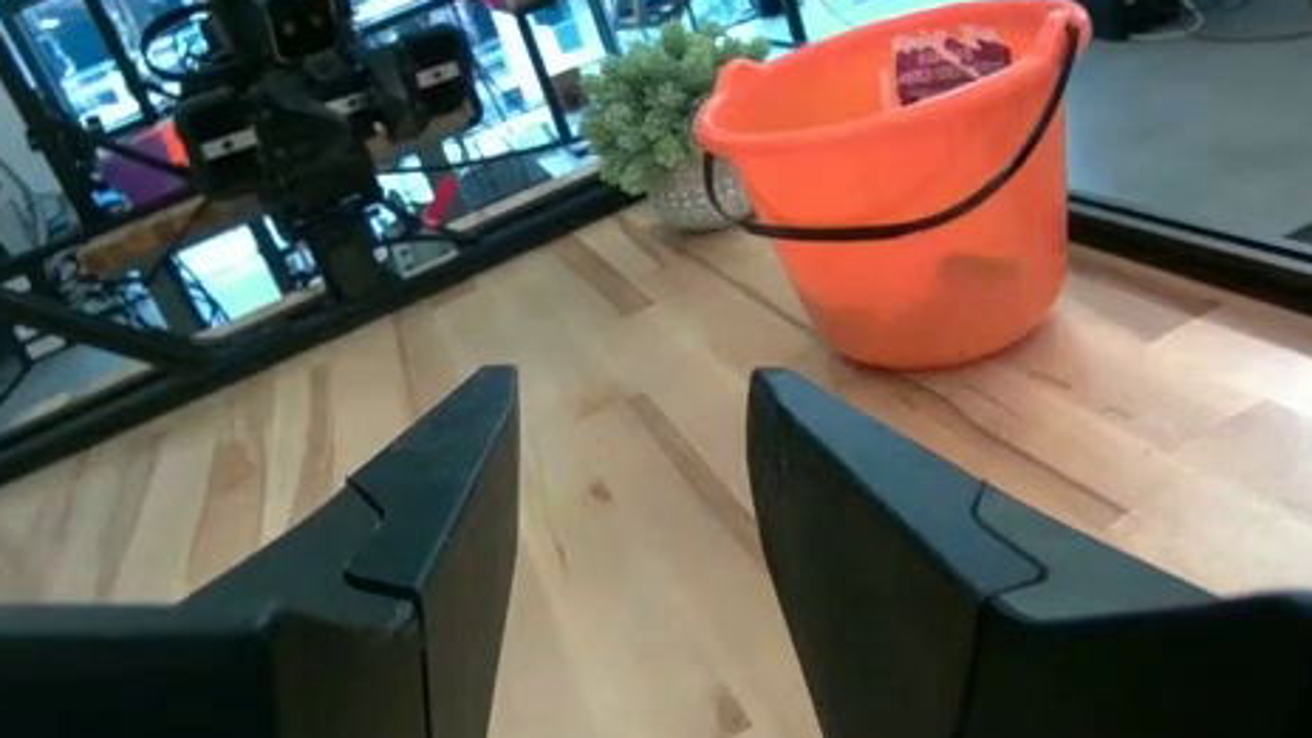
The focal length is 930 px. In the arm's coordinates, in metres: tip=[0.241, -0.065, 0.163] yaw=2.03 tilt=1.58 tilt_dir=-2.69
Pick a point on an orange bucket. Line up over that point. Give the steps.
Orange bucket: at (909, 196)
Spot straight below the gripper: below the picture
Offset right in the picture: about 0.099 m
Offset up in the picture: about 0.241 m
Picture right, in the arm's axes = (cos(yaw), sin(yaw)) = (cos(2.03), sin(2.03)) = (-0.443, 0.896)
Picture up, in the arm's axes = (-sin(yaw), cos(yaw)) = (-0.896, -0.443)
Move = offset right * picture right + offset up * picture up = 0.099 * (-0.443, 0.896) + 0.241 * (-0.896, -0.443) = (-0.260, -0.018) m
Target = tip + move = (0.241, -0.065) + (-0.260, -0.018) = (-0.019, -0.083) m
Distance to move = sqrt((-0.260)^2 + (-0.018)^2) = 0.261 m
Lined up before moving (within 0.02 m)? 0.261 >= 0.02, so no
